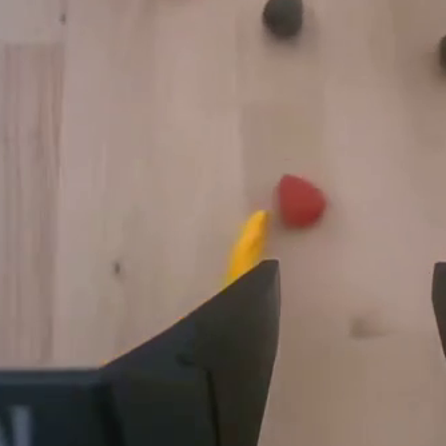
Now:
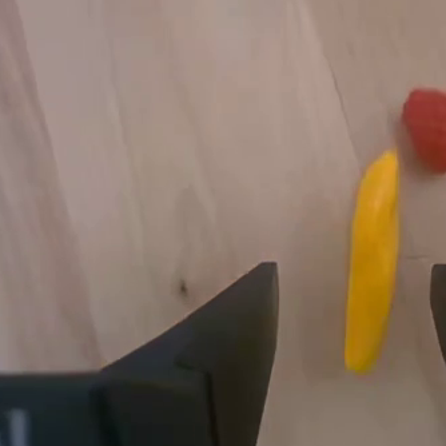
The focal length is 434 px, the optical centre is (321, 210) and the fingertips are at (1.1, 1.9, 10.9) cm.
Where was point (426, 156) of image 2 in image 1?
[284, 216]
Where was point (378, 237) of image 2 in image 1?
[243, 261]
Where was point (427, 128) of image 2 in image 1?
[285, 199]
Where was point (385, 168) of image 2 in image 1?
[255, 219]
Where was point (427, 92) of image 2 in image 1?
[292, 177]
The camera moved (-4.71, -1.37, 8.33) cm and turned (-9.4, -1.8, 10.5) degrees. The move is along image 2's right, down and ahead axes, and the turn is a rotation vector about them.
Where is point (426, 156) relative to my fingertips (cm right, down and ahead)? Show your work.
In image 1: (284, 216)
Lens distortion: small
With the camera's turn undone = (284, 216) rotated by (9.4, 1.8, -10.5) degrees = (293, 150)
Disparity in x = 293 − 426 = -133 px
Pixels from centre = 293 − 321 = -28 px
Depth = (focal length × move right − pixels from centre × move ahead) ÷ disparity = (434 × (-4.71) − (-28) × 8.33) ÷ (-133) = (-2044.14 − (-233.24)) ÷ (-133) = -1810.9 ÷ (-133) = 13.6 cm
Right of the camera = (x − centre x) × depth ÷ focal length = (426 − 321) × 13.6 ÷ 434 = 3.3 cm
Down from the camera = (y − centre y) × depth ÷ focal length = (156 − 210) × 13.6 ÷ 434 = -1.7 cm
Offset = (right, down, depth) − fingertips = (3.3, -1.7, 13.6) − (1.1, 1.9, 10.9) = (2.2, -3.6, 2.7) cm
Would the fingertips close on that exact spot? no
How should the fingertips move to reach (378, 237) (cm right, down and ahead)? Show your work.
In image 1: (243, 261)
Lens distortion: small
With the camera's turn undone = (243, 261) rotated by (9.4, 1.8, -10.5) degrees = (262, 202)
Disparity in x = 262 − 378 = -116 px
Pixels from centre = 262 − 321 = -59 px
Depth = (focal length × move right − pixels from centre × move ahead) ÷ disparity = (434 × (-4.71) − (-59) × 8.33) ÷ (-116) = (-2044.14 − (-491.47)) ÷ (-116) = -1552.67 ÷ (-116) = 13.4 cm
Right of the camera = (x − centre x) × depth ÷ focal length = (378 − 321) × 13.4 ÷ 434 = 1.8 cm
Down from the camera = (y − centre y) × depth ÷ focal length = (237 − 210) × 13.4 ÷ 434 = 0.8 cm
Offset = (right, down, depth) − fingertips = (1.8, 0.8, 13.4) − (1.1, 1.9, 10.9) = (0.7, -1.1, 2.5) cm
Would the fingertips close on that exact spot? no
